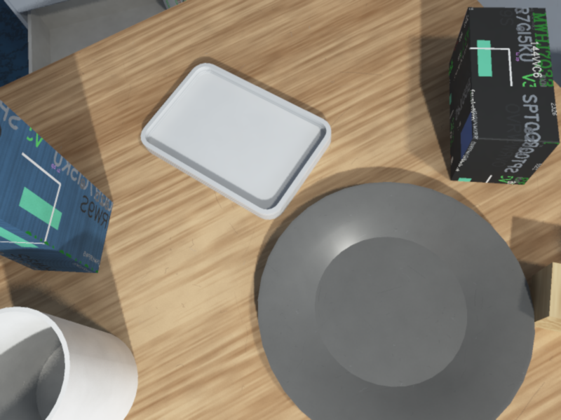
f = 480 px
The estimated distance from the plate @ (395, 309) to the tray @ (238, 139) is 0.217 m.
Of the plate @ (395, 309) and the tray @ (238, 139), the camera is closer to the plate.
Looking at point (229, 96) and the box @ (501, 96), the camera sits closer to the box @ (501, 96).
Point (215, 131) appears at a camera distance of 0.478 m.
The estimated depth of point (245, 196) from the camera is 0.448 m.
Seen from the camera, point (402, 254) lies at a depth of 0.411 m.
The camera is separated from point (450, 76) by 0.470 m.
